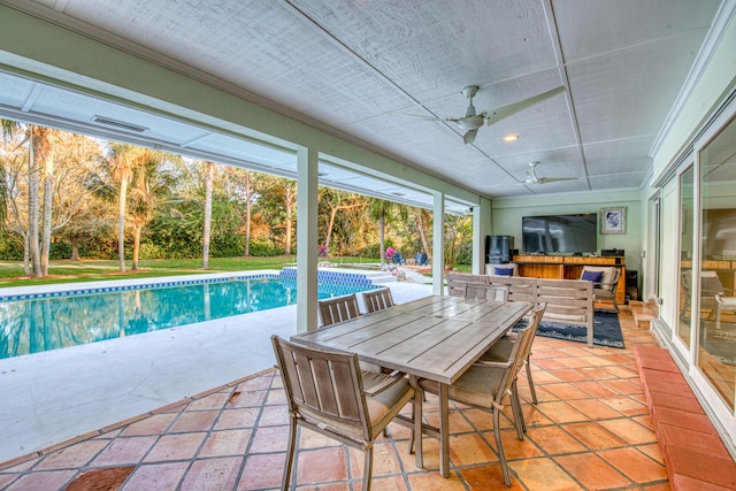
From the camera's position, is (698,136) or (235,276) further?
(235,276)

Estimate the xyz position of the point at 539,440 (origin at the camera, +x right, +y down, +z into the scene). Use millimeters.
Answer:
(1117, 1270, 2043)

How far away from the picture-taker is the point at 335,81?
2.53 metres

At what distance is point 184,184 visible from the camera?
561 inches

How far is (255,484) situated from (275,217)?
1603cm

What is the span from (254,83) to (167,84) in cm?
63

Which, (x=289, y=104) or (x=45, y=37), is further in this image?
(x=289, y=104)

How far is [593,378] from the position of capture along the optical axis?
299 centimetres

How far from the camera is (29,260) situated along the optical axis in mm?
9422

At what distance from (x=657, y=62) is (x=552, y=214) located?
21.3 feet

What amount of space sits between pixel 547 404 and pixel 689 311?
4.70 ft

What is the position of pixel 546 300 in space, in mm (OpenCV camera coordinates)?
(2383, 736, 4191)

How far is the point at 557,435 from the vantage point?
211 centimetres

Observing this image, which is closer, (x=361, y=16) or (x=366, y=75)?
(x=361, y=16)

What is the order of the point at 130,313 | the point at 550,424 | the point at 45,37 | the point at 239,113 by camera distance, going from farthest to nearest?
1. the point at 130,313
2. the point at 239,113
3. the point at 550,424
4. the point at 45,37

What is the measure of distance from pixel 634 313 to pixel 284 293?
7782 mm

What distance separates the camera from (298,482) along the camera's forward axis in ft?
5.50

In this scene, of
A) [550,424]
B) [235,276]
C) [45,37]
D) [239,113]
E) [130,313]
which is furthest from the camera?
[235,276]

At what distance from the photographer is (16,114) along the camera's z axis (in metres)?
2.48

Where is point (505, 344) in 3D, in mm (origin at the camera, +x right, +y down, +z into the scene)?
(1153, 830, 2639)

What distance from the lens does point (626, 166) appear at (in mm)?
5199

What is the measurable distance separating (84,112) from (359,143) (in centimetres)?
266

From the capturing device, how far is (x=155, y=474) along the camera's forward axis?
1.72 m
